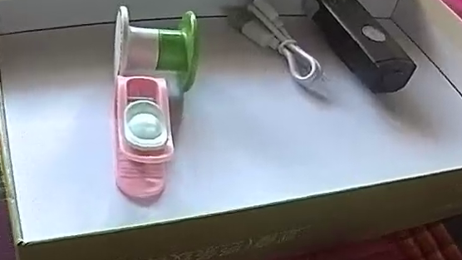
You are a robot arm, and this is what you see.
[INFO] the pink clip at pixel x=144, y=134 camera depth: 16.1 cm
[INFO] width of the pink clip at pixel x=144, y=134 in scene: 1.8 cm
